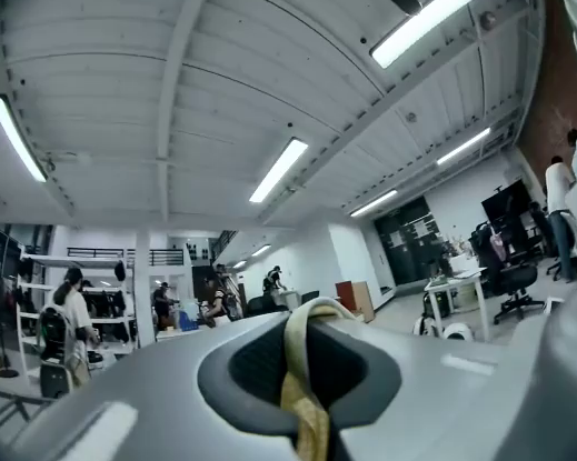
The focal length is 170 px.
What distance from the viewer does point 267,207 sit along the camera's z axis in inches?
140.41

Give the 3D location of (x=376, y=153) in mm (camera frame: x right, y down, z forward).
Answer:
(1497, -1315, 2511)

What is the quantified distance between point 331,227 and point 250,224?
194.6 cm

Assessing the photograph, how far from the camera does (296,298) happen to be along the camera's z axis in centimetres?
426.8

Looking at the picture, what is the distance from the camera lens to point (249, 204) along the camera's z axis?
10.951ft

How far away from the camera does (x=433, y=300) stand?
4.564 feet

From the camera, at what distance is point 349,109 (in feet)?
5.40

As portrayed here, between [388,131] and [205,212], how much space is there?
3579 millimetres

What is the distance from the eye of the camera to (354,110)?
1669 mm

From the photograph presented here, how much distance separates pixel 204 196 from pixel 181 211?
0.72 metres

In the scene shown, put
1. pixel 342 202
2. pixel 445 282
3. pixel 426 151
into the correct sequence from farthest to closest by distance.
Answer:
pixel 342 202, pixel 426 151, pixel 445 282

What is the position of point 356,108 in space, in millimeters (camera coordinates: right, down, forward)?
(798, -1453, 1637)

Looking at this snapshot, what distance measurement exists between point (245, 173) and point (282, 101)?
122.7cm

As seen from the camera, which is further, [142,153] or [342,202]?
[342,202]

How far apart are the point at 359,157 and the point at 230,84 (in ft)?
7.23

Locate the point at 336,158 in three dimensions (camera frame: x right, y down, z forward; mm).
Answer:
(668, -1018, 2189)

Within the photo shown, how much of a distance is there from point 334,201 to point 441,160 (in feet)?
8.15

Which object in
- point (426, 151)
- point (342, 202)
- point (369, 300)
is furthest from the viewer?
point (342, 202)

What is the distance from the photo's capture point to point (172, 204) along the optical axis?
267.9cm

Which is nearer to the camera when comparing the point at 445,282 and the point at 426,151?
the point at 445,282

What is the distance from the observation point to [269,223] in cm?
414.7

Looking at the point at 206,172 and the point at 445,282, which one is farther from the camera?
the point at 206,172

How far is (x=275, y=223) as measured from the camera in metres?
4.26
